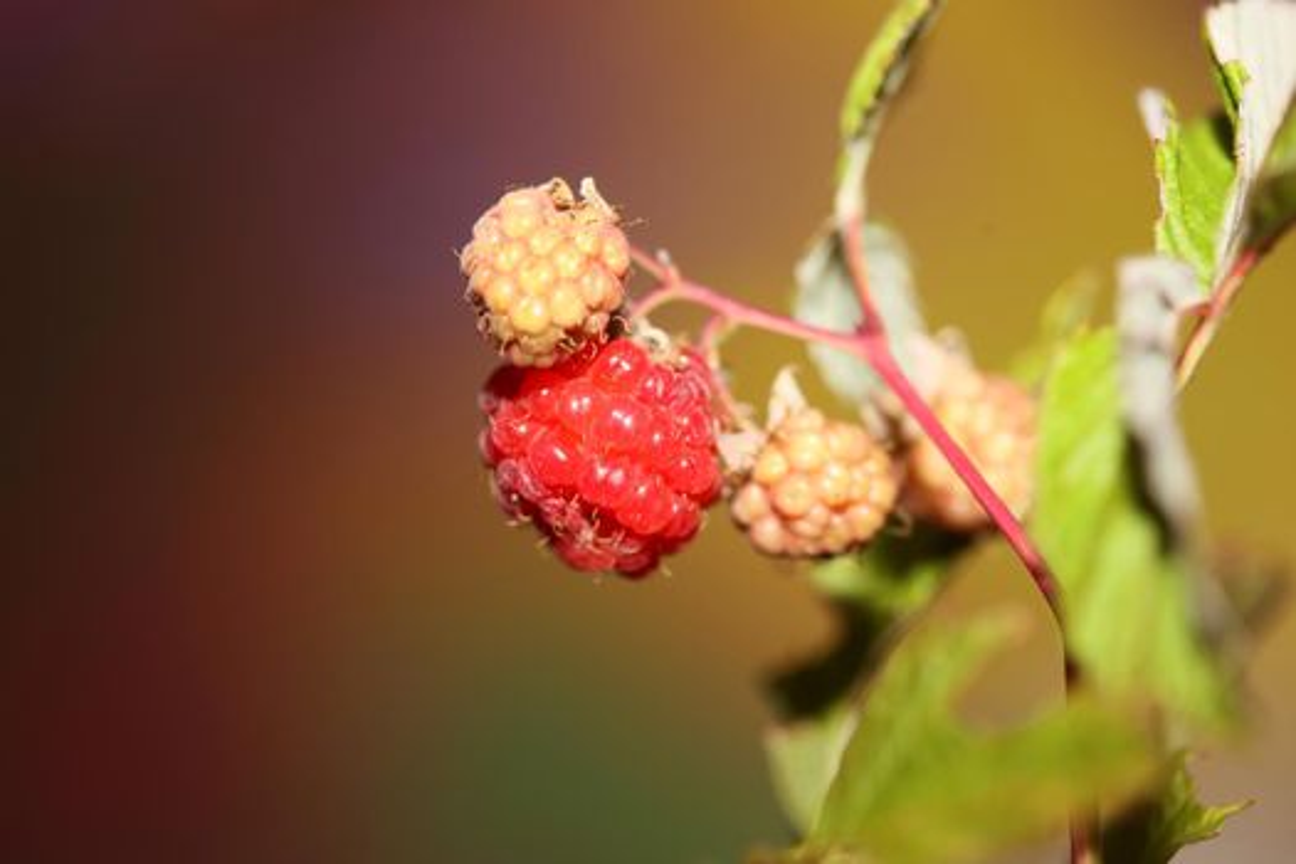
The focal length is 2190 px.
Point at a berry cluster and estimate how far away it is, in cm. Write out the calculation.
Position in the image: (660, 413)
Opposite edges: (482, 329), (1020, 512)
Apparent size = √((1020 − 482)² + (512 − 329)²) = 568 px
Physical size ≈ 3.9 cm
Distance = focal length × physical size ÷ apparent size = 2190 × 3.9 ÷ 568 = 15.0 cm
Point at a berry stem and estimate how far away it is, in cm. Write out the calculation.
Position in the image: (884, 371)
Opposite edges: (633, 253), (1057, 588)
Apparent size = √((1057 − 633)² + (588 − 253)²) = 540 px
Physical size ≈ 3.7 cm
Distance = focal length × physical size ÷ apparent size = 2190 × 3.7 ÷ 540 = 15.0 cm
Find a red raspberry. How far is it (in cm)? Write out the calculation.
Position in the image: (606, 452)
Opposite edges: (482, 406), (714, 497)
Apparent size = √((714 − 482)² + (497 − 406)²) = 249 px
Physical size ≈ 1.7 cm
Distance = focal length × physical size ÷ apparent size = 2190 × 1.7 ÷ 249 = 15.0 cm
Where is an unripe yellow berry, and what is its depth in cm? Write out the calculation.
Position in the image: (546, 272)
Opposite edges: (519, 364), (569, 188)
Apparent size = √((569 − 519)² + (364 − 188)²) = 183 px
Physical size ≈ 1.2 cm
Distance = focal length × physical size ÷ apparent size = 2190 × 1.2 ÷ 183 = 14.4 cm
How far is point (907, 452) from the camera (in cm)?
16.7
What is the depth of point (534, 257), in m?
0.143
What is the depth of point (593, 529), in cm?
15.0
